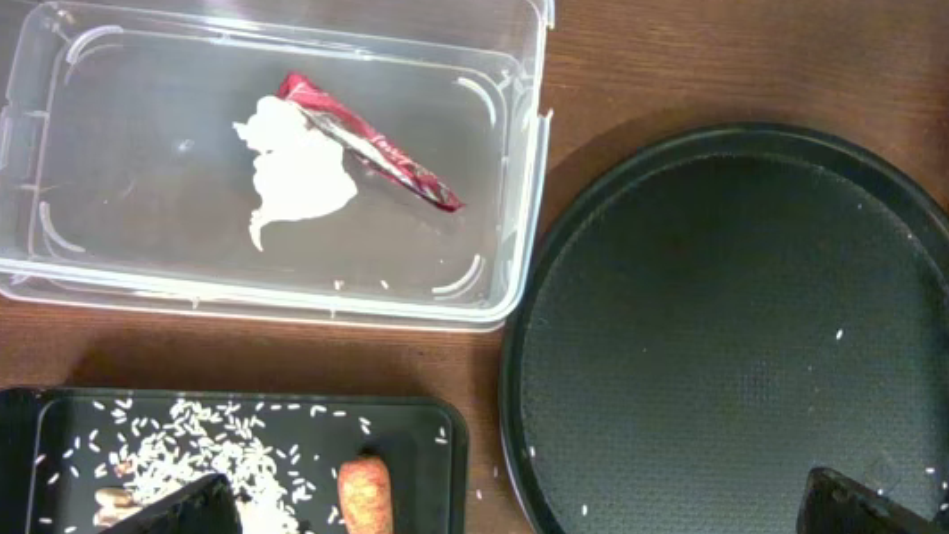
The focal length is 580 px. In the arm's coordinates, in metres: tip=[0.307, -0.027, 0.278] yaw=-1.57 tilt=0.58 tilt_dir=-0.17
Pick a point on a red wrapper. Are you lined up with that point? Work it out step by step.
Red wrapper: pixel (334, 118)
Spot straight below the gripper: (472, 398)
Gap right in the image: about -0.089 m
Gap up in the image: about 0.170 m
Image right, in the arm's axes = (cos(yaw), sin(yaw)) = (cos(-1.57), sin(-1.57)) = (0.001, -1.000)
Image up, in the arm's axes = (-sin(yaw), cos(yaw)) = (1.000, 0.001)
Move = gap right * image right + gap up * image up = -0.089 * (0.001, -1.000) + 0.170 * (1.000, 0.001) = (0.170, 0.089) m
Goal = tip + move = (0.307, -0.027) + (0.170, 0.089) = (0.477, 0.062) m
Distance to move = sqrt(0.170^2 + 0.089^2) = 0.192 m
Lined up (within 0.02 m)? 0.192 >= 0.02, so no
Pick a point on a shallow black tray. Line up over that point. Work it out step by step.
Shallow black tray: pixel (29, 422)
Spot straight below the gripper: (472, 398)
Gap right in the image: about -0.261 m
Gap up in the image: about -0.015 m
Image right, in the arm's axes = (cos(yaw), sin(yaw)) = (cos(-1.57), sin(-1.57)) = (0.001, -1.000)
Image up, in the arm's axes = (-sin(yaw), cos(yaw)) = (1.000, 0.001)
Move = gap right * image right + gap up * image up = -0.261 * (0.001, -1.000) + (-0.015) * (1.000, 0.001) = (-0.015, 0.261) m
Goal = tip + move = (0.307, -0.027) + (-0.015, 0.261) = (0.292, 0.234) m
Distance to move = sqrt((-0.015)^2 + 0.261^2) = 0.261 m
Lined up to begin with (within 0.02 m)? 0.261 >= 0.02, so no
